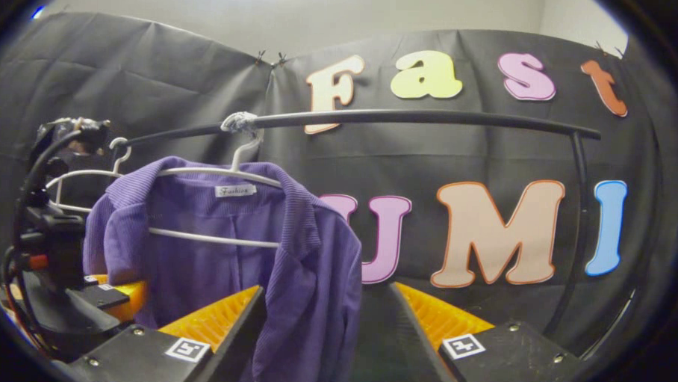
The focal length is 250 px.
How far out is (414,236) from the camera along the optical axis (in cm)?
62.6

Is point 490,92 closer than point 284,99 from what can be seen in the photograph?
Yes

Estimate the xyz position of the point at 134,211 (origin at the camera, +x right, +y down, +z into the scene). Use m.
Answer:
(-0.232, 0.028, 0.194)

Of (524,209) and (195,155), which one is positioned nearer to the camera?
(524,209)

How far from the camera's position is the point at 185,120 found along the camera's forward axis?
2.415 ft

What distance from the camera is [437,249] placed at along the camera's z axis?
1.913ft

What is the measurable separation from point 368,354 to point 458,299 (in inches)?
12.99

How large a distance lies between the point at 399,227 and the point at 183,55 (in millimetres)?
1177

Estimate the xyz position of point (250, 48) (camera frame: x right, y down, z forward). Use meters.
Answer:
(-0.533, -0.998, 1.148)

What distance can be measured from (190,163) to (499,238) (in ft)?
2.228

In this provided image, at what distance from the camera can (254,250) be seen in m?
0.300

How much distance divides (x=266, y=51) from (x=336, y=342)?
1.588 meters

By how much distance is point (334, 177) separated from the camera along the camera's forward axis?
2.620 ft

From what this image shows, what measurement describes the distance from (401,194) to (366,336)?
1.633 ft

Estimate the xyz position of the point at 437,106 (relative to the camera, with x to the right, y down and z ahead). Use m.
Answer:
(0.309, -0.295, 0.653)

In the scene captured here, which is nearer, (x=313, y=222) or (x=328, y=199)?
(x=313, y=222)

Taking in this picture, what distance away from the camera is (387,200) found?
0.687 m

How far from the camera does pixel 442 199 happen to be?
1.882ft

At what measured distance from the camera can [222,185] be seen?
296 millimetres

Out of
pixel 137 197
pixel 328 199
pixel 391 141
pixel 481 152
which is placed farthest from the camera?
pixel 328 199

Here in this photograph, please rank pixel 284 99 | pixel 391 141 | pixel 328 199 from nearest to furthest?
pixel 391 141 < pixel 328 199 < pixel 284 99

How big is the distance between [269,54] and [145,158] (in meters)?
1.014

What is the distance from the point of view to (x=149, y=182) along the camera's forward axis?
221 millimetres
